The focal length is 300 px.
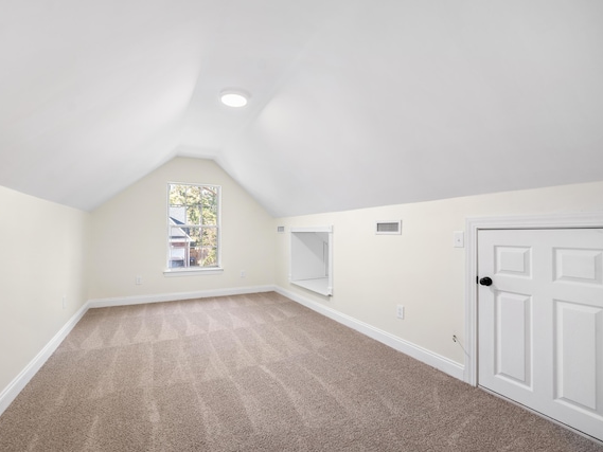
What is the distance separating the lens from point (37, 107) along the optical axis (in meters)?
1.33

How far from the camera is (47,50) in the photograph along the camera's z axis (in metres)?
1.06

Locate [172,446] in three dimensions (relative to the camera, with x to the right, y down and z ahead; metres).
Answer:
(-0.70, 1.19, 1.58)

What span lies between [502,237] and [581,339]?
2.31ft

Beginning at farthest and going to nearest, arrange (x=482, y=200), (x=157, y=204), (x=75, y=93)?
(x=157, y=204)
(x=482, y=200)
(x=75, y=93)

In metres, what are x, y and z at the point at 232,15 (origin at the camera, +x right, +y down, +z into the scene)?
(-0.37, -1.13, 1.58)

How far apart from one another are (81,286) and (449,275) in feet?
14.5

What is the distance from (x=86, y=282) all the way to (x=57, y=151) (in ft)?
10.1

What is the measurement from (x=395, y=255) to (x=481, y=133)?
140 centimetres

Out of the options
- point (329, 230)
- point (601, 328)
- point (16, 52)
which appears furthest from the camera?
point (329, 230)

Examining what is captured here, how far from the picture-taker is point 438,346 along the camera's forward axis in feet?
8.28

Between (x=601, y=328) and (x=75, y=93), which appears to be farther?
(x=601, y=328)

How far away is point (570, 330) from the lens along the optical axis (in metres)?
1.82

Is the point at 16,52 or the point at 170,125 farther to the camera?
the point at 170,125

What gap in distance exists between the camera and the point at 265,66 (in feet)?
6.96

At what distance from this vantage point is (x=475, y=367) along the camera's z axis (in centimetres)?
225

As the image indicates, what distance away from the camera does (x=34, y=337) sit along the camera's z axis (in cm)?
234

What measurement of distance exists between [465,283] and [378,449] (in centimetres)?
135

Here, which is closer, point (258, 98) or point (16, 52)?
point (16, 52)

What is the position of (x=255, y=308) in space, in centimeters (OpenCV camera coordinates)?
(-67, 121, 434)

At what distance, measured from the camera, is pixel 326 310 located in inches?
157

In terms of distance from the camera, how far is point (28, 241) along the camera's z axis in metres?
2.22

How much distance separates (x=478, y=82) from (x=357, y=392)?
2.08 meters
